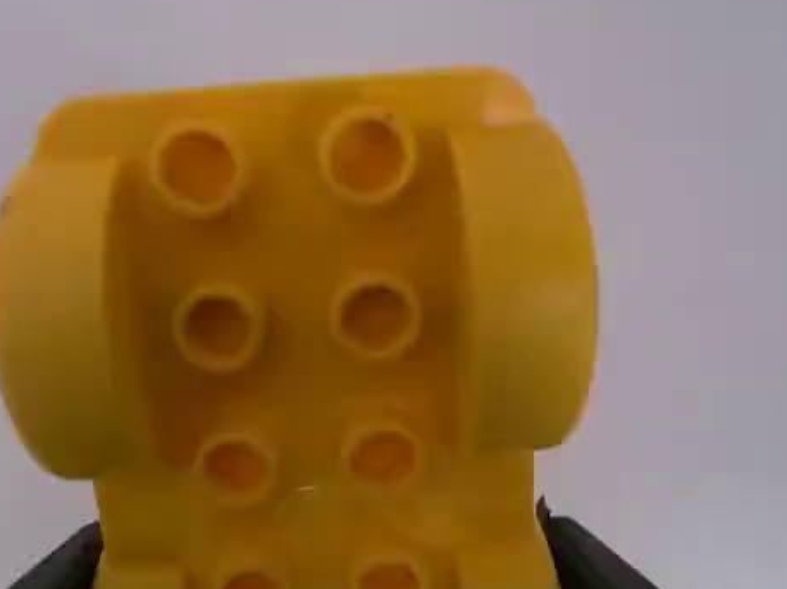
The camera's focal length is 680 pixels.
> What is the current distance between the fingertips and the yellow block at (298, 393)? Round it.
3 cm, roughly.
